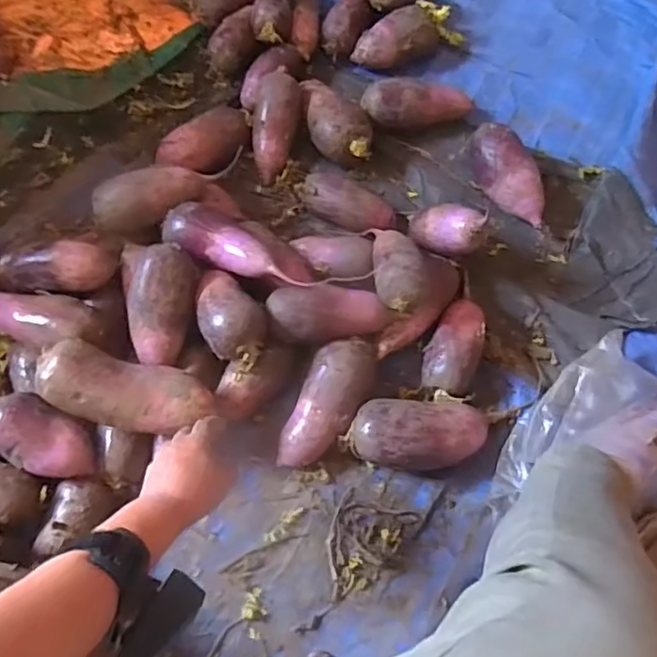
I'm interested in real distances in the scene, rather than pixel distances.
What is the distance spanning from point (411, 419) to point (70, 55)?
79.6cm

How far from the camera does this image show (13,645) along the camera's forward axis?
0.301 metres

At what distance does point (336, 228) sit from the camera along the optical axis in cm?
83.5

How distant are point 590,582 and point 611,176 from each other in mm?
671

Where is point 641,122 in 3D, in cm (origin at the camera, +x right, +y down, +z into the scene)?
(45.7, -30.0, 83.7)

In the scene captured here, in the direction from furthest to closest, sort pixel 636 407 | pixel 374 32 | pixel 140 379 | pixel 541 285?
pixel 374 32 → pixel 541 285 → pixel 636 407 → pixel 140 379

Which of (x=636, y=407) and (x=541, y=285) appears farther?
(x=541, y=285)

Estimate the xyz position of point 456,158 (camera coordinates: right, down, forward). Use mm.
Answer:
(193, -255, 867)

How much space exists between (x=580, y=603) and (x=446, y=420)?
381 mm

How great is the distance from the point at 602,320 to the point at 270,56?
0.613 meters

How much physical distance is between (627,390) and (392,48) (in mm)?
604

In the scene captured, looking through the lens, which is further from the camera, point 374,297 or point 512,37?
point 512,37

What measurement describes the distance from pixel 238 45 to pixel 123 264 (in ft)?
1.308

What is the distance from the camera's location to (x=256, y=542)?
2.237 ft

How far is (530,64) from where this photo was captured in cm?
91.6

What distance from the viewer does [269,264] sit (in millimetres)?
675

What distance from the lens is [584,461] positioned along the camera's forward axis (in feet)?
1.728

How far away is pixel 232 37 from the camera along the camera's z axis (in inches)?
34.74

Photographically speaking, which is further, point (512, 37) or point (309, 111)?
point (512, 37)

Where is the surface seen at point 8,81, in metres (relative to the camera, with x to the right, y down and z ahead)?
(-0.492, -0.381, 0.899)

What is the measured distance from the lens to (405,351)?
30.07 inches

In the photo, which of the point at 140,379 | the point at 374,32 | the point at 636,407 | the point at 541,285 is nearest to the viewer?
the point at 140,379

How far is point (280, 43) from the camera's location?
86.8 centimetres
